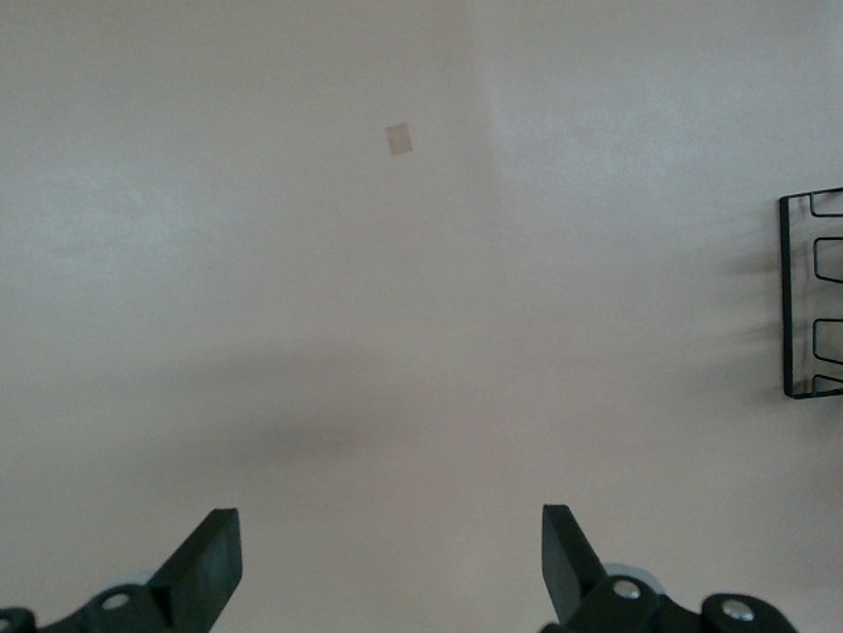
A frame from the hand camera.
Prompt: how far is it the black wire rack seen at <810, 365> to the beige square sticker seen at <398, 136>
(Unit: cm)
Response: 52.4 cm

